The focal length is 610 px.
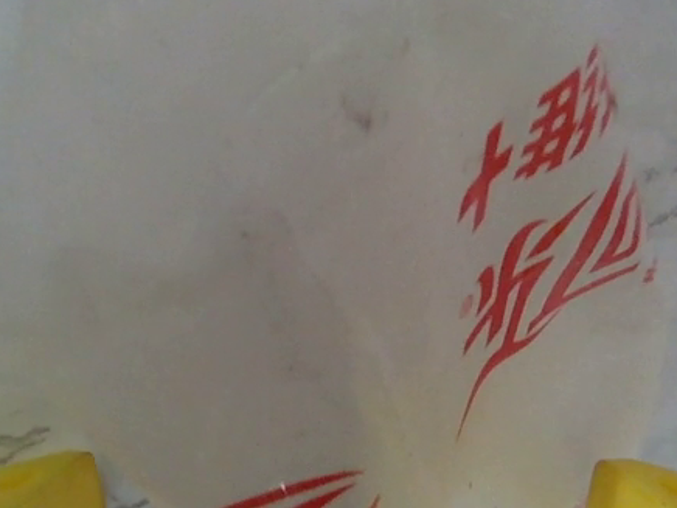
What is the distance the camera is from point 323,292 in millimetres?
94

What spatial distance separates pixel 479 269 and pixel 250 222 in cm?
4.3

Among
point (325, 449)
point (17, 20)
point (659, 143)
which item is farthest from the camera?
point (659, 143)

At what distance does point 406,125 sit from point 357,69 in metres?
0.012

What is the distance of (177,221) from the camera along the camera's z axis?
0.087m

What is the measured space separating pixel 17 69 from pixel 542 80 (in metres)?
0.083

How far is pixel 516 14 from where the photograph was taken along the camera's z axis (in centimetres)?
10.3

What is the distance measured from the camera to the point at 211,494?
0.303 ft

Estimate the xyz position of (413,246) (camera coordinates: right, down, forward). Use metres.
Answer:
(0.012, -0.001, 0.101)

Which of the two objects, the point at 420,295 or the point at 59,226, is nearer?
the point at 59,226

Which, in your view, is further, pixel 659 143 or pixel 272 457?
pixel 659 143

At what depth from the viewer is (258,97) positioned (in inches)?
3.49

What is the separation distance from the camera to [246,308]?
9.0 centimetres

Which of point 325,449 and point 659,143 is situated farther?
point 659,143

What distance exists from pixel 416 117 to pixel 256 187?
28 millimetres

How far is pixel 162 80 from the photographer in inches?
3.28

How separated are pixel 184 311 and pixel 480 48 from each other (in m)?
0.064

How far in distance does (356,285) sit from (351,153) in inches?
0.81

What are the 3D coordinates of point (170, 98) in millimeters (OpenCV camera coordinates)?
(-23, -21, 84)

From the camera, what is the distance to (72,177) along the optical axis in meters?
0.082

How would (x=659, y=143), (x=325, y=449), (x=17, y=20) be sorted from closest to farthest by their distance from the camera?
1. (x=17, y=20)
2. (x=325, y=449)
3. (x=659, y=143)

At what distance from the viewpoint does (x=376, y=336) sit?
10.0 cm

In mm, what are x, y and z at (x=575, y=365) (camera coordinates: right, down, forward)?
(48, 23, 124)
